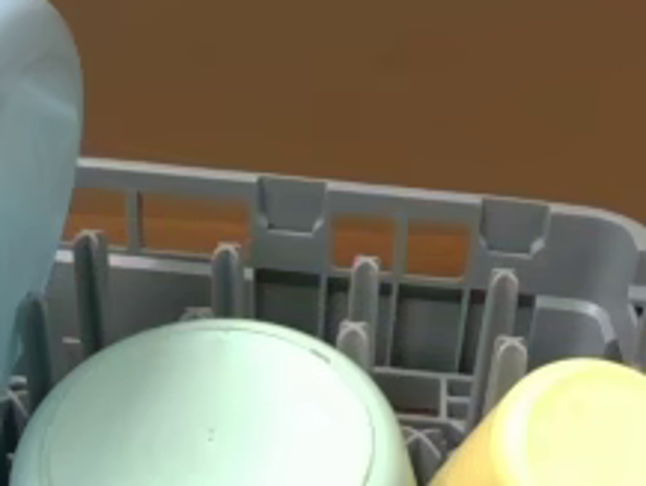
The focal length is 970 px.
Is it the case that point (186, 359) is closer to the camera than point (221, 231)?
(1) Yes
(2) No
1
Would point (31, 180) be farther from the viewpoint than point (331, 216)?
(1) Yes
(2) No
2
Camera-to-point (305, 153) range?
(1) 37.8 cm
(2) 24.1 cm
(3) 59.3 cm
3
What distance is point (209, 299) from the camera at?
(1) 43.0 cm
(2) 65.9 cm
1
How far does point (278, 213) lie from the point of view of this shot?
(1) 42.0 cm
(2) 9.4 cm
(3) 88.8 cm
(4) 19.8 cm
1
